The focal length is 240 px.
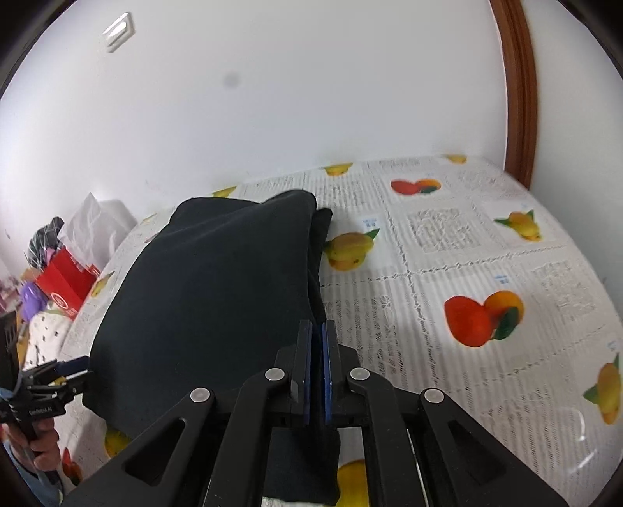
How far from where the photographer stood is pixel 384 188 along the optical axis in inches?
13.74

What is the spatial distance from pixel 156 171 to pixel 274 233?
18.85 inches

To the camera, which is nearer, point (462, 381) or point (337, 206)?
point (462, 381)

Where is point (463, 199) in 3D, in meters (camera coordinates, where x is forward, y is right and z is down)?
(0.292, 0.211, -0.093)

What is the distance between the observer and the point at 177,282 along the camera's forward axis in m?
0.187

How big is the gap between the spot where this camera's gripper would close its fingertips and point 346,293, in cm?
10.0

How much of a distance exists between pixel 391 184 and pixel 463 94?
10.74 inches

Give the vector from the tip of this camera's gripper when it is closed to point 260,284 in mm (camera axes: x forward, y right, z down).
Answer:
(31, -40, -23)

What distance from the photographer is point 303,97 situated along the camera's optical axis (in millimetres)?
362

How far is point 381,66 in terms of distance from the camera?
31.1 cm

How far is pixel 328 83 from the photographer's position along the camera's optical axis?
1.121 ft

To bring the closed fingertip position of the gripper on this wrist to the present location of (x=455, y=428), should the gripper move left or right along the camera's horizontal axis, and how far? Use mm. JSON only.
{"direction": "right", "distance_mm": 38}

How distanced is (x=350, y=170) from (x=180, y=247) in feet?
1.054

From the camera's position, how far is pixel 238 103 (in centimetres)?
36.5

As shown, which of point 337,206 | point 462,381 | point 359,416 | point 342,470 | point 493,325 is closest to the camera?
point 359,416

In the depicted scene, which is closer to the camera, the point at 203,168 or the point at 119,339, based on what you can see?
the point at 119,339

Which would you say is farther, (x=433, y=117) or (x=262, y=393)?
(x=433, y=117)

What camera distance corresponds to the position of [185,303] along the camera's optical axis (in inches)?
6.56

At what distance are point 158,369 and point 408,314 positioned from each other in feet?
0.676

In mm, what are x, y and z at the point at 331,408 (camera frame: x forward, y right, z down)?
(62, 4, 42)

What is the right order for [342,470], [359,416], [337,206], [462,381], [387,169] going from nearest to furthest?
[359,416] → [342,470] → [462,381] → [337,206] → [387,169]

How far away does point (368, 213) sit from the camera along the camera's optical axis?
1.017 ft

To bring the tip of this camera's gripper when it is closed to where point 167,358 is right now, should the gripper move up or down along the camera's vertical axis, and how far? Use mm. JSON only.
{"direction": "down", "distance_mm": 32}

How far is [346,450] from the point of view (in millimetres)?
126

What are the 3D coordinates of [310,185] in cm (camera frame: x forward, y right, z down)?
(40.1, -1.2, -13.6)

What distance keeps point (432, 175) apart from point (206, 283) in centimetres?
37.2

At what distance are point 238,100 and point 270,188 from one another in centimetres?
19.3
